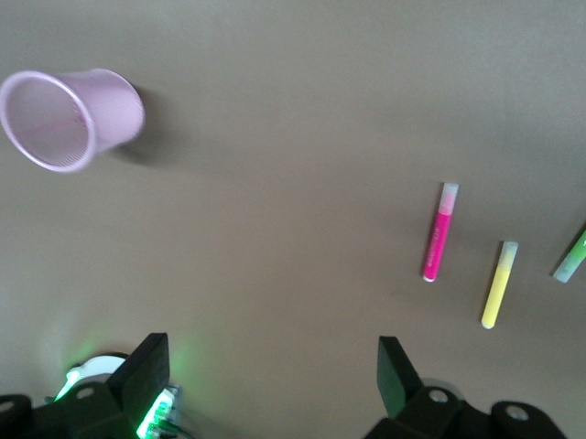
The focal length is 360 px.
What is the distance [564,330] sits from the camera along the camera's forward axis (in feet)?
1.57

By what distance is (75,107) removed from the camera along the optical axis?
40.6 cm

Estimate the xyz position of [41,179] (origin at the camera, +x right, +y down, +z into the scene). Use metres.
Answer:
(-0.332, -0.057, 0.460)

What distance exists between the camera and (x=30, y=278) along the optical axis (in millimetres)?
543

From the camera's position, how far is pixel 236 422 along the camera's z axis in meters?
0.65

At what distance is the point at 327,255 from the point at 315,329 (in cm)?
13.1

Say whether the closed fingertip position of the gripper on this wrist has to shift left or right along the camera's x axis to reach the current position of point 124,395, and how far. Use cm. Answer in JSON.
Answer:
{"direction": "left", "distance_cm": 4.6}

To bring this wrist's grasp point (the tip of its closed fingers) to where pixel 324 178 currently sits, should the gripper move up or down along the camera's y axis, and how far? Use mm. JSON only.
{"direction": "up", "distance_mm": 115}

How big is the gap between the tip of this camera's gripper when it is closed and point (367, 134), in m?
0.29

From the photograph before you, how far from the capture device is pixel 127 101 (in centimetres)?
37.9

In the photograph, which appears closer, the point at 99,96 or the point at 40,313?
the point at 99,96

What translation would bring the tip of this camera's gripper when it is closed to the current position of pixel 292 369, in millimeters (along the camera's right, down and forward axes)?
(6, 175, 407)

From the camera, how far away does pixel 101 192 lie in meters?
0.46

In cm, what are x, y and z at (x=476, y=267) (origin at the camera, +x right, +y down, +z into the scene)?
(23.1, 5.6, 45.0)

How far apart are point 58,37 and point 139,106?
4.18 inches

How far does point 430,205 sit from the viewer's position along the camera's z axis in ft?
1.37

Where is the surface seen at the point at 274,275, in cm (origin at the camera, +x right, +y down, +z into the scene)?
(-2.9, 7.2, 48.9)

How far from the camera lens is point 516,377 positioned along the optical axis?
1.730ft

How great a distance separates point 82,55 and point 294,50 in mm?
232

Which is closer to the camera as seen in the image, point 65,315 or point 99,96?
point 99,96

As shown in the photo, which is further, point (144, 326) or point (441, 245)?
point (144, 326)

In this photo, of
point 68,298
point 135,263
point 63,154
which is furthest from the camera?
point 68,298

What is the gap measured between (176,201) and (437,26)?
0.35m

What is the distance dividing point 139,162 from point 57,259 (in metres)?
0.22

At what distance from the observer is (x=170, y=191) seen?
0.45 m

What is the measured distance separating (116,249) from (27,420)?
43.6 cm

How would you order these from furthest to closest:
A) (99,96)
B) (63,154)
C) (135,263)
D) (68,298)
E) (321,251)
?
(68,298), (135,263), (321,251), (63,154), (99,96)
